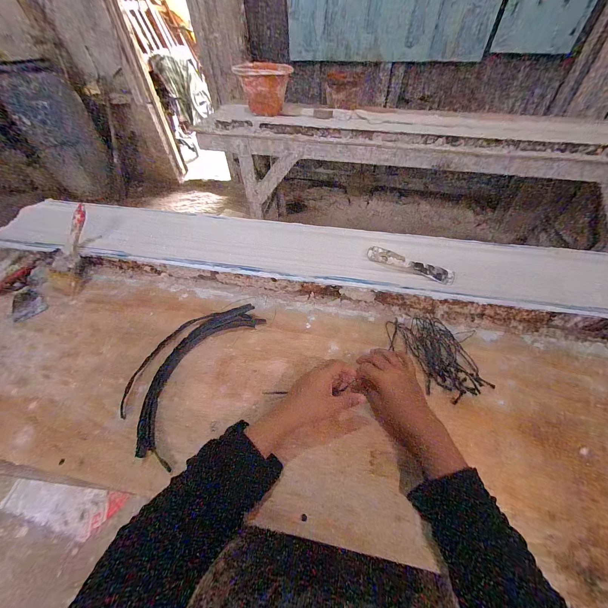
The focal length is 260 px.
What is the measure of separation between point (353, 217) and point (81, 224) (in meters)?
2.12

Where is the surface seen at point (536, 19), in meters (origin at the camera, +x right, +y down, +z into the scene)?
(1.275, -1.559, 1.407)

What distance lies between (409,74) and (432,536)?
234.5 centimetres

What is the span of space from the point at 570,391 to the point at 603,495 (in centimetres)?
15.5

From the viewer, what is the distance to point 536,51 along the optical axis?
1.50 metres

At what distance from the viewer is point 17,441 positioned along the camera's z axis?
15.25 inches

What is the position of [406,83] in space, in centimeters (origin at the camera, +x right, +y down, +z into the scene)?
(69.8, -150.0, 174.6)

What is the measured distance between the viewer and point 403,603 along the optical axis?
0.955ft

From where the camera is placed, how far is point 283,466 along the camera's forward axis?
36.4cm

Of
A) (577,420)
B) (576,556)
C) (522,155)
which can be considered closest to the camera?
(576,556)

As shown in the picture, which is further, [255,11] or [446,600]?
[255,11]

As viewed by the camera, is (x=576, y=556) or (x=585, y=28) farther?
(x=585, y=28)

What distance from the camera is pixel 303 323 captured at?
52.9cm

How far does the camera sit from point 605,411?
415 millimetres

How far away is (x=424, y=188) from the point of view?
216.5 centimetres

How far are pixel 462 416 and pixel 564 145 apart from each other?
4.419 ft

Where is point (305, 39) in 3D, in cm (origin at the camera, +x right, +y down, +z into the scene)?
(0.9, -171.1, 166.1)

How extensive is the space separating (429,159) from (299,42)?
1.30 meters

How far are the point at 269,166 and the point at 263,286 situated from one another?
1009mm

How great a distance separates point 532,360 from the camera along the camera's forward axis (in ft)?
1.56

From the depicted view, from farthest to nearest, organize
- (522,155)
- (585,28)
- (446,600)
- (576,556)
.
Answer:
(585,28) → (522,155) → (576,556) → (446,600)

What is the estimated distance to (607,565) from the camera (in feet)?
1.00

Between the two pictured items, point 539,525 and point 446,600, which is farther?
point 539,525
